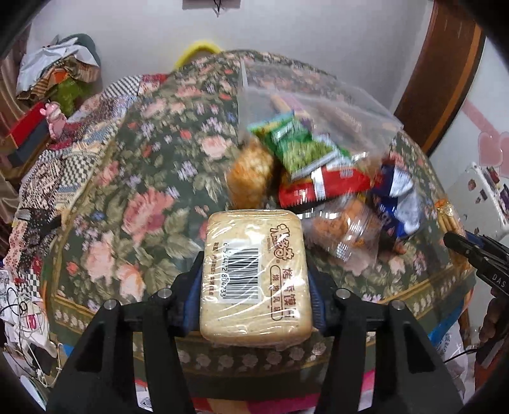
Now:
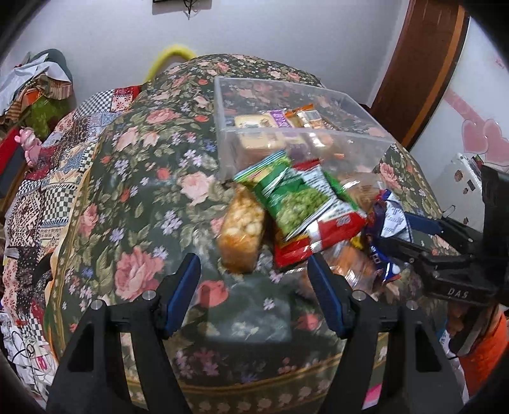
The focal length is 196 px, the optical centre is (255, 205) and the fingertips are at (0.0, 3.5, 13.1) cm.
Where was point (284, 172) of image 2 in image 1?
[292, 124]
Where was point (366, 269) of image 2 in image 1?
[373, 220]
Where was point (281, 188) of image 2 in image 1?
[289, 138]
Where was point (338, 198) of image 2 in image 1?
[342, 154]
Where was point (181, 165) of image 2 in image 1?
[203, 129]
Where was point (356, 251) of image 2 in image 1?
[362, 205]
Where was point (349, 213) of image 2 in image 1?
[352, 168]
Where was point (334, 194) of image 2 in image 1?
[338, 149]
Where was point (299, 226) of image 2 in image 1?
[304, 168]
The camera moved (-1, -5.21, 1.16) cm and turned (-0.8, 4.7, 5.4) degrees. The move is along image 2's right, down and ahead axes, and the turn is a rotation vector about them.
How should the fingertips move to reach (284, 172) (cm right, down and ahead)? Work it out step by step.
Same point in image 1: (292, 124)
Lens distortion: too large to triangulate
Estimated depth ≈ 16.1 cm
Right of the camera = (x - centre x) · depth / focal length = (284 - 255) · 16.1 / 196 = 2.4 cm
Down from the camera = (y - centre y) · depth / focal length = (172 - 205) · 16.1 / 196 = -2.7 cm
Offset = (right, down, depth) - fingertips = (2.4, -2.7, 16.1) - (0.0, 3.5, 13.1) = (2.4, -6.2, 3.0) cm
Between the fingers? no
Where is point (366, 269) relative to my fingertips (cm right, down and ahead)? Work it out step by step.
Same point in image 1: (373, 220)
Lens distortion: too large to triangulate
Estimated depth ≈ 13.8 cm
Right of the camera ≈ 9.3 cm
Down from the camera ≈ 5.3 cm
Offset = (right, down, depth) - fingertips = (9.3, 5.3, 13.8) - (0.0, 3.5, 13.1) = (9.3, 1.8, 0.7) cm
Between the fingers? no
